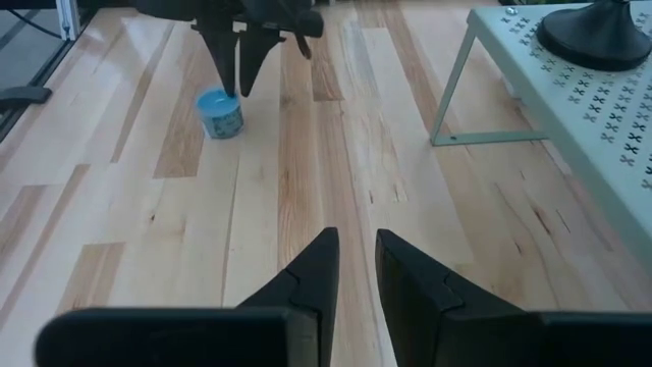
Prompt: Tell me how much farther the gripper must advance to line up with the blue holder at column 218, row 107. Use a full sentence.
Response: The approach-axis offset between the TCP and the blue holder at column 218, row 107 is 0.272 m.

Prompt: Move the jaws to point at the blue holder at column 218, row 107: how far each way? Use a full sentence.
Response: Depth aside, aligning with the blue holder at column 218, row 107 needs a move of 0.129 m to the left and 0.008 m up.

Prompt: Relative to my gripper, is the black holder at column 589, row 35 on the left or the right? Use a full sentence.
Response: With the gripper as reference, the black holder at column 589, row 35 sits to the right.

Prompt: fingertips to the black holder at column 589, row 35, forward component along the approach axis only? Use a full sentence.
Response: The remaining forward travel before the fingers are even with the black holder at column 589, row 35 is 0.139 m.

Prompt: how far is the black holder at column 589, row 35 off the gripper line vertically in the hand cam
Use a full sentence.
Response: In the wrist view, the vertical jog that puts the tool tip in line with the black holder at column 589, row 35 is 0.072 m up.

